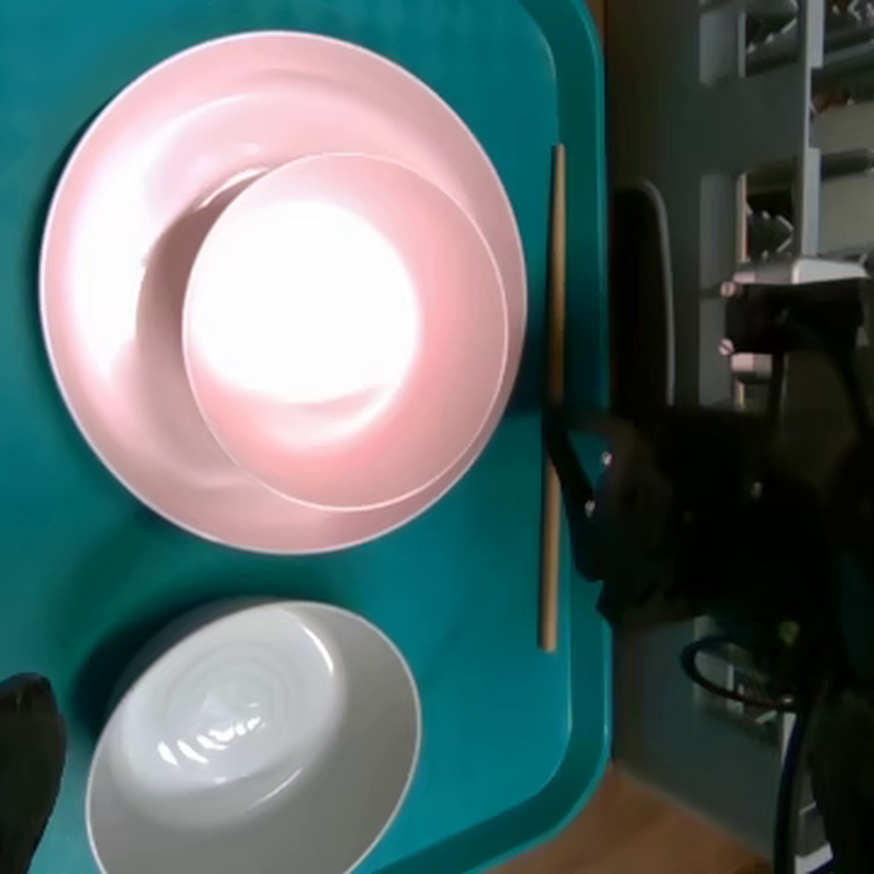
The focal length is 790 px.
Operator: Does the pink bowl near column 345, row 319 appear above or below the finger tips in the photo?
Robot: above
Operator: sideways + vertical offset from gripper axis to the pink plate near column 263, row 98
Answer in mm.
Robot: 64 mm to the left and 58 mm up
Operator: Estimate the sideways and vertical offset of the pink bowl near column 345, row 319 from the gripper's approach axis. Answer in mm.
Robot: 37 mm to the left and 22 mm down
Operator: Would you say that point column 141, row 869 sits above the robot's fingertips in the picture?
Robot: no
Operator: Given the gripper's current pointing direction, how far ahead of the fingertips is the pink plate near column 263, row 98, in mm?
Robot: about 234 mm
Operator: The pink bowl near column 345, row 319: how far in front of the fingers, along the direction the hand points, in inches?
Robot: about 9.0 in
